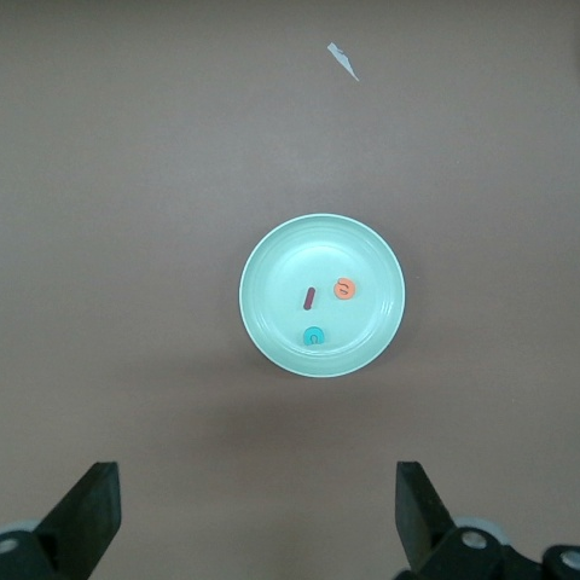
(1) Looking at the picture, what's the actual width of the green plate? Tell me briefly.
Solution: roughly 0.197m
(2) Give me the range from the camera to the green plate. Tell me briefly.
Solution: Somewhere near 0.585m.
